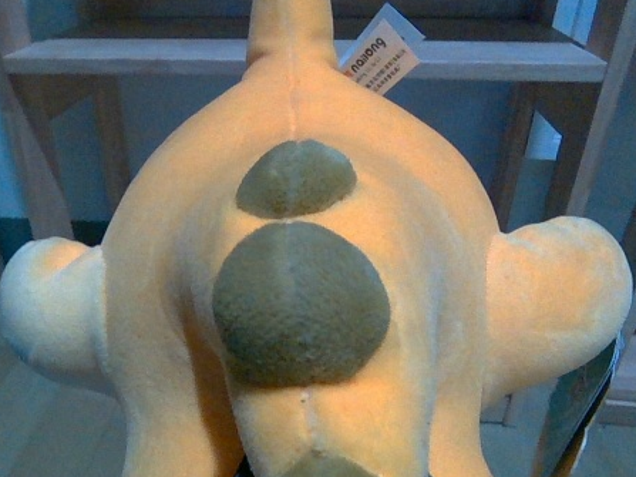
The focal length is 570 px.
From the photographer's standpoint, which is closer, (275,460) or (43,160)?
(275,460)

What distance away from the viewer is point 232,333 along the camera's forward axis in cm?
6.7

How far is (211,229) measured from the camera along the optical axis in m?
0.083

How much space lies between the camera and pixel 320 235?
2.83 inches

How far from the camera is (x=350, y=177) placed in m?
0.083

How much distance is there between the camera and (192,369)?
11.0 centimetres

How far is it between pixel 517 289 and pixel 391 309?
0.287 ft

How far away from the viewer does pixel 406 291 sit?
77 millimetres

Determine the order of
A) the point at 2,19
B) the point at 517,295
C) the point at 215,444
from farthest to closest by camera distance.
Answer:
the point at 2,19 > the point at 517,295 > the point at 215,444

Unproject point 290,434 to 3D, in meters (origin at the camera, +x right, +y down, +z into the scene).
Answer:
(-0.003, 0.023, 0.064)

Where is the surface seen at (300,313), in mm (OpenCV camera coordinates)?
(-2, 9, 65)

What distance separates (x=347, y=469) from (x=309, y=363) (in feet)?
0.040

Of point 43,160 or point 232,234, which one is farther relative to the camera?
point 43,160

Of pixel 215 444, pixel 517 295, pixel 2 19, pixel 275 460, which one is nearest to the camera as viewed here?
pixel 275 460

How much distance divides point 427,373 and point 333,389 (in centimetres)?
1.5

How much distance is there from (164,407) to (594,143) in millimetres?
620

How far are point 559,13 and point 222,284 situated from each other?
0.827m

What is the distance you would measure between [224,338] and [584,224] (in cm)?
14.0

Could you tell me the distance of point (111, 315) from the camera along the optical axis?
12.9 centimetres

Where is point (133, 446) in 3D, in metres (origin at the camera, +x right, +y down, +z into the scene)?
(-0.040, 0.045, 0.116)

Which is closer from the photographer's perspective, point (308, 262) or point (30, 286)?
point (308, 262)

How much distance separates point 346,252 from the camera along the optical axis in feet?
0.234

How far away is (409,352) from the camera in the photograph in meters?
0.073
